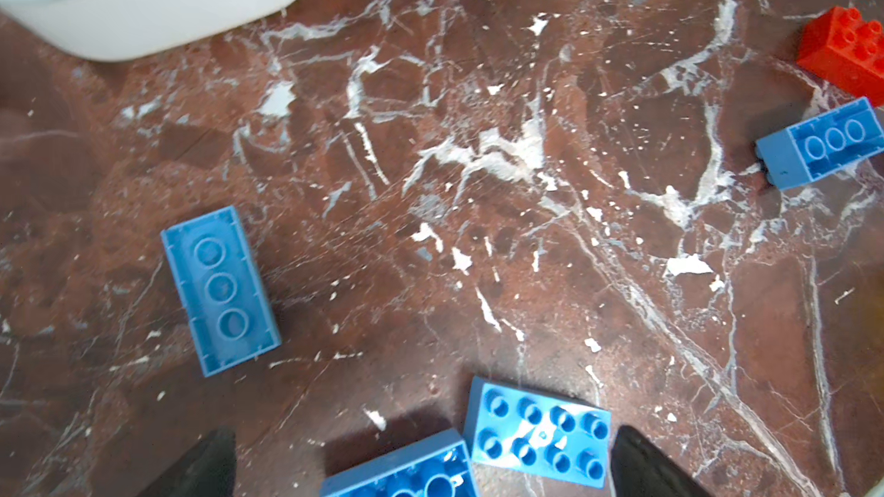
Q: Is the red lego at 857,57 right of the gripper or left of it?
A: right
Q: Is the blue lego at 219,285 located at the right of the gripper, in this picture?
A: no
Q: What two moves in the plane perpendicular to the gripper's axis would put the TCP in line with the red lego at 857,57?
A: 0.275 m to the right / 0.065 m up
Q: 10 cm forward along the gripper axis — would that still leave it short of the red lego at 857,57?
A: yes
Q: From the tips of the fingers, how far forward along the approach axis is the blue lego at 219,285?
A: about 0.088 m
